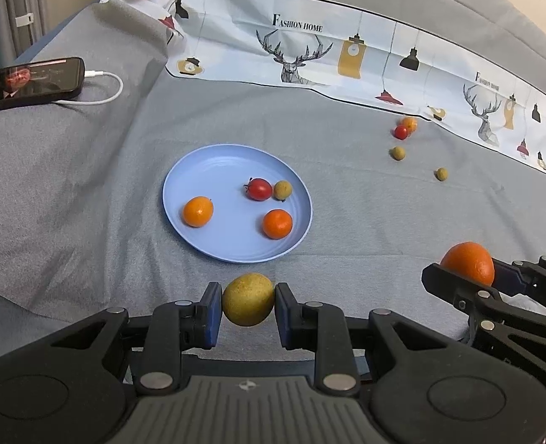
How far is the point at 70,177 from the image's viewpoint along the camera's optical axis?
0.820ft

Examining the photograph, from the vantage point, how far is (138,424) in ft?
0.145

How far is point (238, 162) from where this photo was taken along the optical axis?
17.46 inches

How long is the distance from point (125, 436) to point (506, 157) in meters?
1.028

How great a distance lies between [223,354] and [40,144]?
10.78 inches

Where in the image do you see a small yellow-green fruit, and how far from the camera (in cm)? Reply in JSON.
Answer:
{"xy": [283, 189], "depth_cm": 41.7}

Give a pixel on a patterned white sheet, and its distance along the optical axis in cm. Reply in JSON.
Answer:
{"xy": [343, 52], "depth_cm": 66.1}

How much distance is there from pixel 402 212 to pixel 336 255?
0.162 meters

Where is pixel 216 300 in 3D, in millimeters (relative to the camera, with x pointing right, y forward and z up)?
(-22, 121, -32)

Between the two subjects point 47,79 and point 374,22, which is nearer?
point 47,79

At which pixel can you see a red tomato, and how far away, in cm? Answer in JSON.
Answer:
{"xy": [259, 189], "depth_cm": 40.4}

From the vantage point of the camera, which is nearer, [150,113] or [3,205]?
[3,205]

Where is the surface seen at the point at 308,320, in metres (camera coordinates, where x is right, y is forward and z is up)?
(0.012, 0.103, -0.034)

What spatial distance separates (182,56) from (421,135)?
560 millimetres

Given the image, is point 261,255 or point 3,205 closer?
point 3,205

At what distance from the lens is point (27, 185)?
7.75 inches

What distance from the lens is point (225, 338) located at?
31.1 centimetres

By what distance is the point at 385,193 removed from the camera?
0.496 m

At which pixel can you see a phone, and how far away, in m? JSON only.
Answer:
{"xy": [20, 85], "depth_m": 0.218}

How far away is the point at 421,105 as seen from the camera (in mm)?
683

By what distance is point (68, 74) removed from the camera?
0.815 feet

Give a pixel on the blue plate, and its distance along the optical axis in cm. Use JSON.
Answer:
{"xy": [217, 169], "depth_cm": 42.7}
